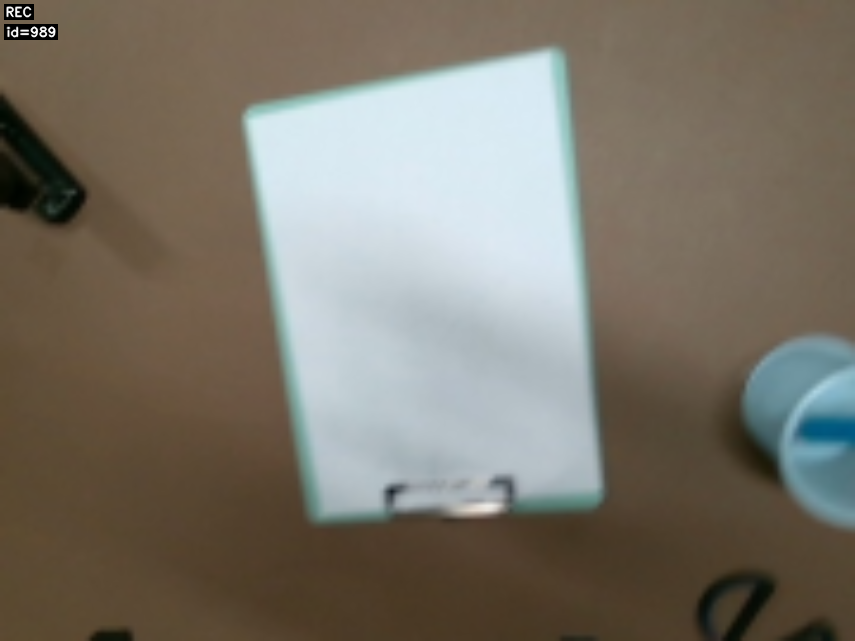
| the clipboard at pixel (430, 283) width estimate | 22.4 cm. |
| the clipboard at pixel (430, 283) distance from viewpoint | 50.7 cm. |
